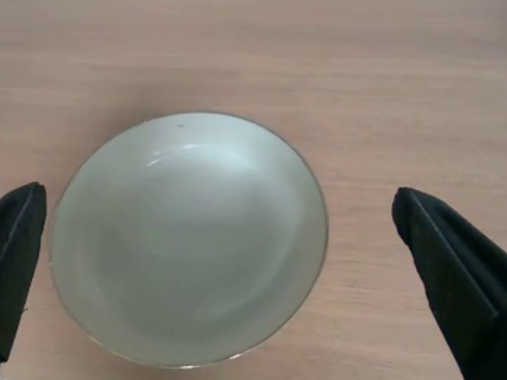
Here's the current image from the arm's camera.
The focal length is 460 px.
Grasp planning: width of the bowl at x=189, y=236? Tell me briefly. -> The bowl at x=189, y=236: about 0.140 m.
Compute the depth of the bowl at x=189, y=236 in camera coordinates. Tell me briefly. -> Depth: 0.242 m.
